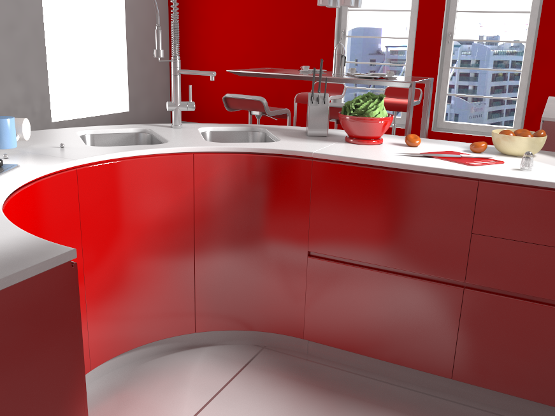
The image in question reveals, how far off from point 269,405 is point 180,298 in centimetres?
56

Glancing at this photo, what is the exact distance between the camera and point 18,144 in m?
2.07

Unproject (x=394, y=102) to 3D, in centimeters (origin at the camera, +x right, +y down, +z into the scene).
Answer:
(116, -104, 556)

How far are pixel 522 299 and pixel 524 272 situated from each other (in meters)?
0.10

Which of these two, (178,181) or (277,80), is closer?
(178,181)

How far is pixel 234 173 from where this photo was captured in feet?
7.22

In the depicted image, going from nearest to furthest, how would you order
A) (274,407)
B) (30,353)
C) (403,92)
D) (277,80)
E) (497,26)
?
1. (30,353)
2. (274,407)
3. (403,92)
4. (497,26)
5. (277,80)

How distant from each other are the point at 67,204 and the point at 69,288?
0.82 m

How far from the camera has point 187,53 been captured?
795 centimetres

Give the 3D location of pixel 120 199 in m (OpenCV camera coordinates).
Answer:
(-0.56, -0.03, 2.03)

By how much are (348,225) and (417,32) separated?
5.05 m

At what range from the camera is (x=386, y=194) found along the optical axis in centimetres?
203

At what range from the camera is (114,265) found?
81.8 inches

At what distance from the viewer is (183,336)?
7.89ft

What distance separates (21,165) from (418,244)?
1347 millimetres

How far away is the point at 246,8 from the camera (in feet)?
24.2

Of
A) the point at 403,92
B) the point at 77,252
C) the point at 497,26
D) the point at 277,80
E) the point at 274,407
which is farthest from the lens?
the point at 277,80

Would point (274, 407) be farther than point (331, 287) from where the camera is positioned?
No

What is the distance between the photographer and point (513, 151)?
215cm

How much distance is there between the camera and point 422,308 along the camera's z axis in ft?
6.80

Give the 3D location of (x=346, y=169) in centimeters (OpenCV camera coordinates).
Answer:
(25, -14, 207)

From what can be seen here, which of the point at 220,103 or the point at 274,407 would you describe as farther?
the point at 220,103

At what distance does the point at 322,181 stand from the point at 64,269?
1.22m
